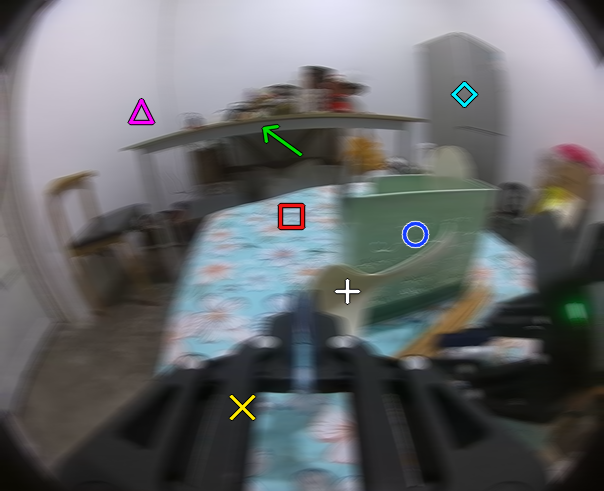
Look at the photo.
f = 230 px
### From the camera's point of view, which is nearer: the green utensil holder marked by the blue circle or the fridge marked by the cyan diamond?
the green utensil holder

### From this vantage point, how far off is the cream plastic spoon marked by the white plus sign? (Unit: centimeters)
14.6 centimetres

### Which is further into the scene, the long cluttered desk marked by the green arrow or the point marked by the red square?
the long cluttered desk marked by the green arrow

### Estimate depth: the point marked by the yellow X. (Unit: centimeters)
4.6 centimetres

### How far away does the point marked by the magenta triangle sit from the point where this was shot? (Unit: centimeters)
133.6 centimetres

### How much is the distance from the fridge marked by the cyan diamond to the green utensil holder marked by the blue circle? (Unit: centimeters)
199.9 centimetres

